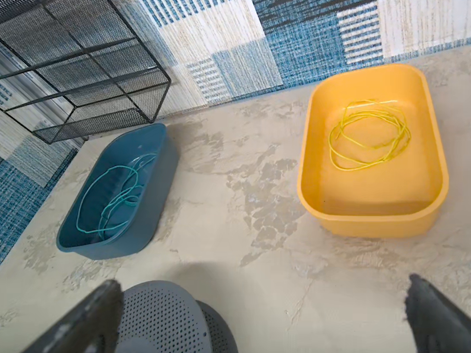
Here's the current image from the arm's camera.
How far is the yellow bin at (371, 220) displaced sideways from the gripper fingers? A rough figure will do. Say it as you would aloud. one hundred thirteen millimetres to the right
gripper pushed 93 millimetres where it points... still short of the yellow bin at (371, 220)? yes
